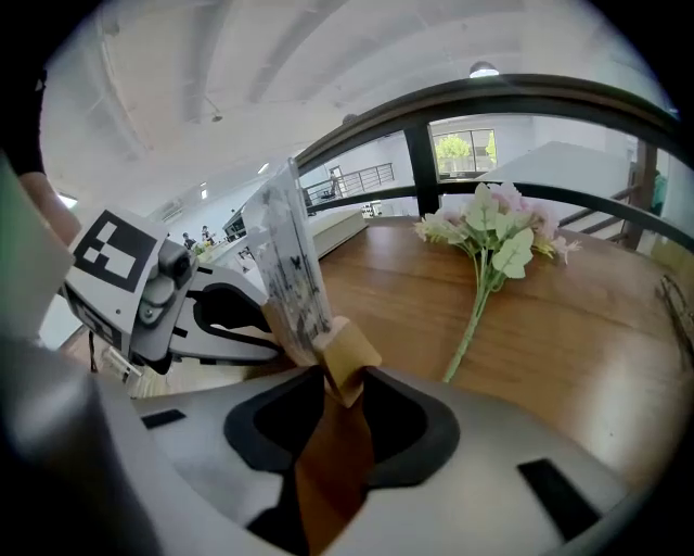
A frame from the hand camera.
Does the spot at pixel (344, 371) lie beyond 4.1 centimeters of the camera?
yes
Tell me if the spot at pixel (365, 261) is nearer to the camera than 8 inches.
no
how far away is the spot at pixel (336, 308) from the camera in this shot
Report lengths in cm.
19.8 centimeters
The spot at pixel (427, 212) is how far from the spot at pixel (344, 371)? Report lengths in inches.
17.6 inches
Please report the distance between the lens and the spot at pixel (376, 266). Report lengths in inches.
9.6 inches
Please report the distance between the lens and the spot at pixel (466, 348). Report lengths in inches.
4.2 inches
